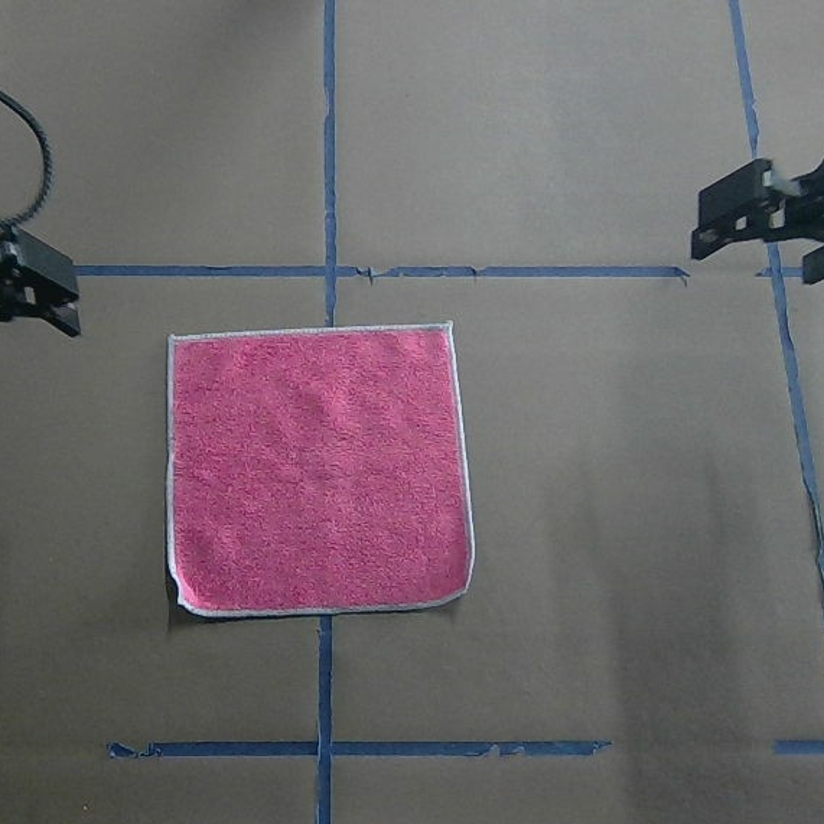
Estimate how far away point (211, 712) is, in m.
0.764
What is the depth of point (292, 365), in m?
0.861
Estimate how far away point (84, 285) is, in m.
0.892
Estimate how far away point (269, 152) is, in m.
0.939
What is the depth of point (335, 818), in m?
0.738
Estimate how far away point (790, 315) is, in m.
0.888
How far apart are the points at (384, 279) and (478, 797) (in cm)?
43.1
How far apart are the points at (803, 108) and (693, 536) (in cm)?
44.5
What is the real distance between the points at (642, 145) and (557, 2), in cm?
18.0
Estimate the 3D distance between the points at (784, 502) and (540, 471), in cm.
20.0
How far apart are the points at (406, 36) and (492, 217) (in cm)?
21.2
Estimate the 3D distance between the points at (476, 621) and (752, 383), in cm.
31.5
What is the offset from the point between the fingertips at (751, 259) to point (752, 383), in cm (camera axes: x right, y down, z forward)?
5.6, 8.8, 13.9
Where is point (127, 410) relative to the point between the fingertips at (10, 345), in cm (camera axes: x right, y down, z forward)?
4.2, 4.7, 16.9
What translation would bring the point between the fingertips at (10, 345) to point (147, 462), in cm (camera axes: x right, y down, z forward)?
6.3, 9.0, 14.9
